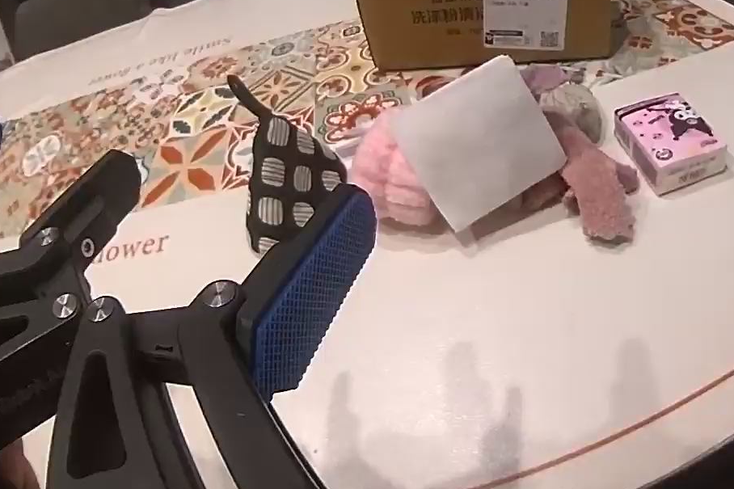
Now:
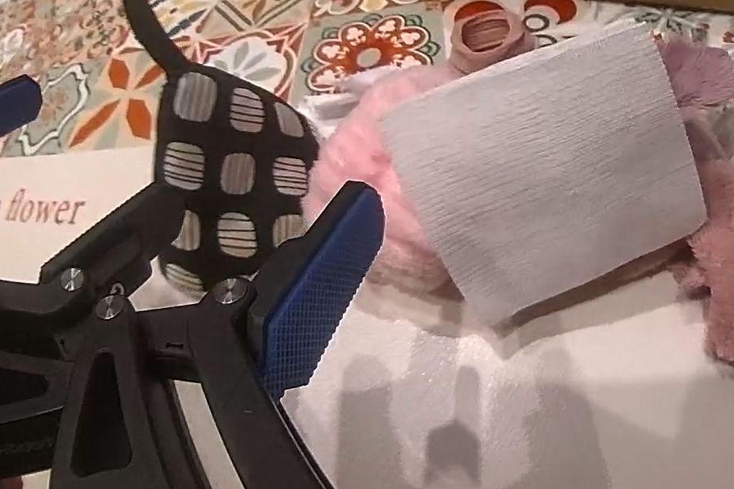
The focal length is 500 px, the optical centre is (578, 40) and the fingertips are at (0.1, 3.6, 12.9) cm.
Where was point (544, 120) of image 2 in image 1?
[466, 109]
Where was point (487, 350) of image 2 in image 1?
[460, 255]
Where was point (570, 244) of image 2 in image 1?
[492, 176]
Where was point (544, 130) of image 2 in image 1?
[466, 114]
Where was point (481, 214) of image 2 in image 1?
[443, 162]
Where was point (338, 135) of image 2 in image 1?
[359, 149]
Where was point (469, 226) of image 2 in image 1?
[438, 169]
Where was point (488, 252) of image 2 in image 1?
[450, 184]
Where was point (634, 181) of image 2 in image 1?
[517, 136]
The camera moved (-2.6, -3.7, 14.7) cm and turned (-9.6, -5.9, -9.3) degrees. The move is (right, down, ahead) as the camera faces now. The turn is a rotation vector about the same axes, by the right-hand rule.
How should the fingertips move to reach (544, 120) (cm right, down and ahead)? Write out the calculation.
In image 1: (466, 109)
Lens distortion: small
Corrected for the turn = (466, 109) rotated by (9.6, 5.9, 9.3) degrees = (517, 10)
Parallax in y = 10 - 120 = -110 px
Pixels from centre = 10 - 40 = -30 px
Depth = (focal length * move down - pixels from centre * move ahead) / parallax = (500 * (-3.7) - (-30) * 14.7) / (-110) = (-1850 - (-441)) / (-110) = -1409 / (-110) = 12.8 cm
Right of the camera = (x - centre x) * depth / focal length = (544 - 578) * 12.8 / 500 = -0.9 cm
Down from the camera = (y - centre y) * depth / focal length = (120 - 40) * 12.8 / 500 = 2.0 cm
Offset = (right, down, depth) - fingertips = (-0.9, 2.0, 12.8) - (0.1, 3.6, 12.9) = (-1.0, -1.6, -0.1) cm
Between the fingers? maybe
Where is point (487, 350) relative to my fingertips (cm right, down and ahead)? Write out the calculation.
In image 1: (460, 255)
Lens distortion: too large to triangulate
Depth by eye: about 14.5 cm
Right of the camera: about -3.1 cm
Down from the camera: about 10.6 cm
Offset = (right, down, depth) - fingertips = (-3.1, 10.6, 14.5) - (0.1, 3.6, 12.9) = (-3.2, 7.0, 1.6) cm
Between the fingers? no
